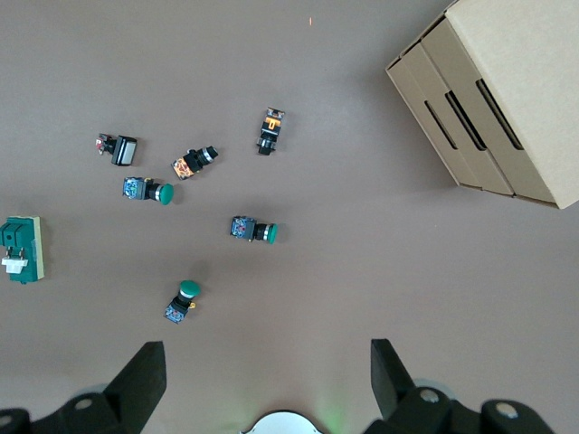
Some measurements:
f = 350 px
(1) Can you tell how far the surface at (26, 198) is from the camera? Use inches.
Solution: Close to 25 inches.
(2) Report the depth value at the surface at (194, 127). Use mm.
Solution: 608 millimetres, roughly.
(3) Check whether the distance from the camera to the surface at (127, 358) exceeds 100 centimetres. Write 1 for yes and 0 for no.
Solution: 0
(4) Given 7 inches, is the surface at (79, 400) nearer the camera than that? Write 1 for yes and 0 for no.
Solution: 1
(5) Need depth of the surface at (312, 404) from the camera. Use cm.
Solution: It's roughly 71 centimetres from the lens.
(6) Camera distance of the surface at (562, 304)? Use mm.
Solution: Around 657 millimetres.
